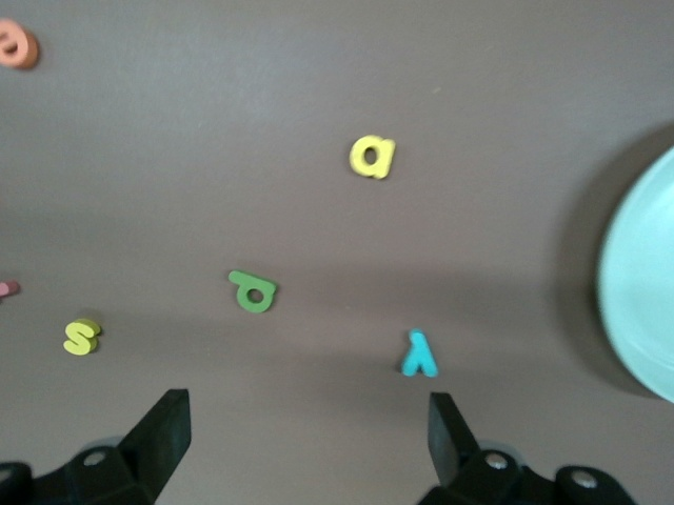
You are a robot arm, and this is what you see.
[INFO] the green plate at pixel 645,296 axial distance ahead of gripper: 4.2 inches
[INFO] hand lateral shift for the green plate at pixel 645,296: Right: 8.5 inches
[INFO] the green plate at pixel 645,296 up/down from approach axis (gripper frame): Up: 0.7 inches
